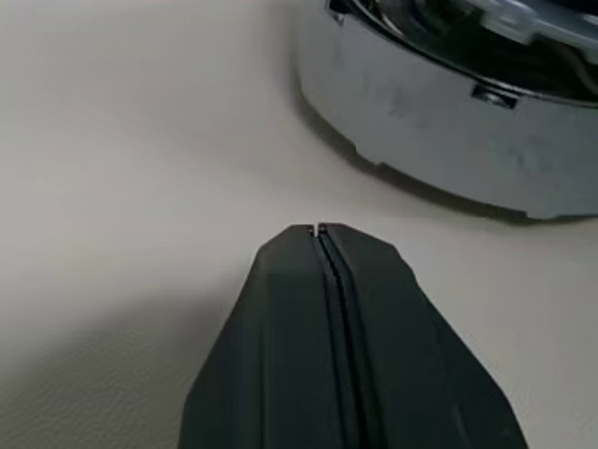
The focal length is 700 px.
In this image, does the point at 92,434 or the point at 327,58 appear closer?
the point at 92,434

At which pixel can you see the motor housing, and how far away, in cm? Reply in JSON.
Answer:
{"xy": [490, 128], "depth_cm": 12.5}

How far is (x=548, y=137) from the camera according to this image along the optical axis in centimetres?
12.4

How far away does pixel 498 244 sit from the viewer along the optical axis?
140mm

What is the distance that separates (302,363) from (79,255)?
65mm

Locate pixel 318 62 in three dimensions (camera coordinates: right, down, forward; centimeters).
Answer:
(0.4, -3.3, 13.9)

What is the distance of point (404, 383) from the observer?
0.208 feet

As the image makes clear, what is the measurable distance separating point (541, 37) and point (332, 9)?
38mm

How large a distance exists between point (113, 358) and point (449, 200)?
77 millimetres

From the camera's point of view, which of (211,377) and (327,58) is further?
(327,58)

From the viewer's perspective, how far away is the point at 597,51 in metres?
0.12

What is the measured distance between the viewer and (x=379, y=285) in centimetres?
7.4

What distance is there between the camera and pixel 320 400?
60 millimetres

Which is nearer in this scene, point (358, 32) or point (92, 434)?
point (92, 434)

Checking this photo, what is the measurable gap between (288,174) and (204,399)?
0.08 metres

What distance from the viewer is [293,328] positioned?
67mm

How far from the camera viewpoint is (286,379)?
0.06 m

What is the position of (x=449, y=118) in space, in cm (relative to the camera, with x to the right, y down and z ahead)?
(2.7, -1.9, 12.6)
